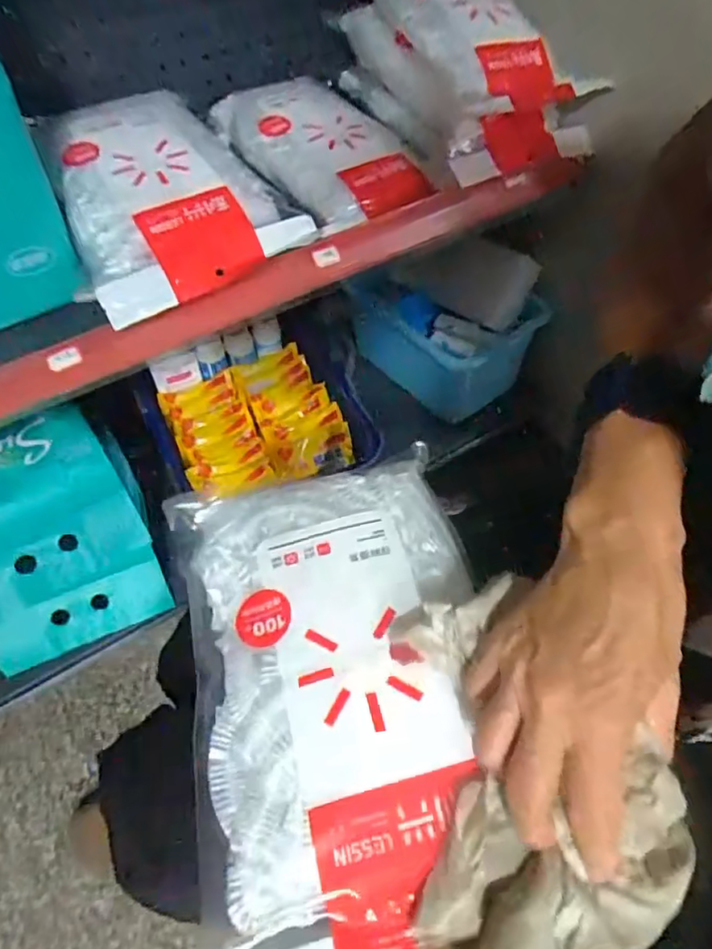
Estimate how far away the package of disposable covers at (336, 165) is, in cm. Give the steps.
Opposite edges: (210, 112), (434, 190)
Real size ≈ 24.3 cm
Apparent size = √((434 − 210)² + (190 − 112)²) = 237 px
Focal length ≈ 600 px
Distance from the camera = focal length × real size ÷ apparent size = 600 × 24.3 ÷ 237 = 61.5 cm
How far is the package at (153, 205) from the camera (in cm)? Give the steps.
Opposite edges: (100, 306), (310, 216)
Real size ≈ 19.9 cm
Apparent size = √((310 − 100)² + (306 − 216)²) = 228 px
Distance from the camera = focal length × real size ÷ apparent size = 600 × 19.9 ÷ 228 = 52.4 cm
